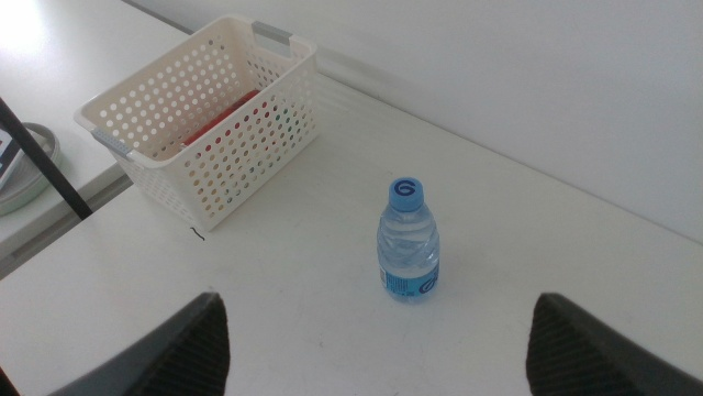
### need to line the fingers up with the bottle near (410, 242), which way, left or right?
Right!

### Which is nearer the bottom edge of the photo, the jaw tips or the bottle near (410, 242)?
The jaw tips are closer to the bottom edge than the bottle near (410, 242).

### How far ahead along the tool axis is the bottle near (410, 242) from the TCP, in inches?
Around 13 in to go.

